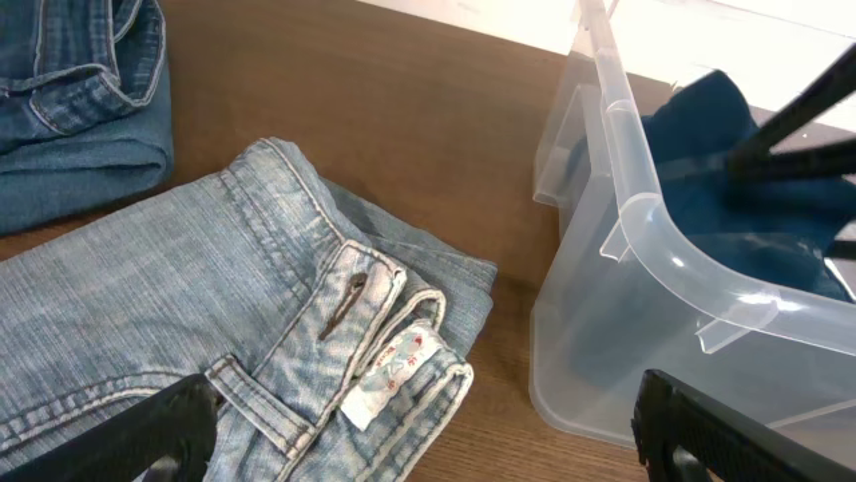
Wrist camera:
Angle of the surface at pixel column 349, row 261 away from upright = 54°
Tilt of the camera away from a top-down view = 43°
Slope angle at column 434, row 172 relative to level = 0°
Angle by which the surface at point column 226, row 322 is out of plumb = 85°
